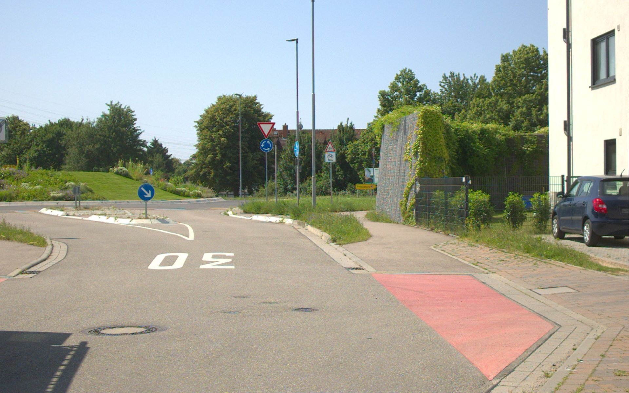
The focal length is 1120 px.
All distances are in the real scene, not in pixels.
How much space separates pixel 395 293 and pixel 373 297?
69 centimetres

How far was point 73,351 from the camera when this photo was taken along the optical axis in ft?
31.9

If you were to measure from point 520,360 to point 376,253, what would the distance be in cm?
1302

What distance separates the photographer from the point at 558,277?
1735cm

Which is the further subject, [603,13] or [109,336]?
[603,13]

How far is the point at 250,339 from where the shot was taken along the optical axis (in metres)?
10.4

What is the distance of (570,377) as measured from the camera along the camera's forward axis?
8.75 meters

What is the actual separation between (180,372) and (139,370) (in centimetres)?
32

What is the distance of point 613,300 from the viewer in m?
14.1

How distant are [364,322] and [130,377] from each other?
13.3ft

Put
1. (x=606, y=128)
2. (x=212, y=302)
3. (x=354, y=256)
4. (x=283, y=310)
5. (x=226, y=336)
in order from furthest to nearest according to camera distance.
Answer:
(x=606, y=128)
(x=354, y=256)
(x=212, y=302)
(x=283, y=310)
(x=226, y=336)

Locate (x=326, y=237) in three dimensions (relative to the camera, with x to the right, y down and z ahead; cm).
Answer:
(35, 114, 2871)

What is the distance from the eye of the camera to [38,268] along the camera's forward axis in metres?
19.8

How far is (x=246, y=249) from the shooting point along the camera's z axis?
944 inches

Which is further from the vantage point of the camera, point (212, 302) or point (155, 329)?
point (212, 302)

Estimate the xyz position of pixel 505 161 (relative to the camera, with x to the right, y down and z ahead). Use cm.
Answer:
(943, -149, 5465)

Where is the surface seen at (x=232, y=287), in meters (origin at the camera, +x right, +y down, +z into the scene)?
(-1.10, 1.31, 15.53)

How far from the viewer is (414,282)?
1702 cm

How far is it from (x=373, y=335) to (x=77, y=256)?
12.6m

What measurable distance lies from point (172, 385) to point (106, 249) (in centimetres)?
1660

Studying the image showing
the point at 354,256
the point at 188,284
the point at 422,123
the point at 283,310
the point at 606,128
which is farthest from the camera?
the point at 422,123

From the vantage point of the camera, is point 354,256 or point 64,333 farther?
point 354,256

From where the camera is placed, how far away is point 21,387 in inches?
317
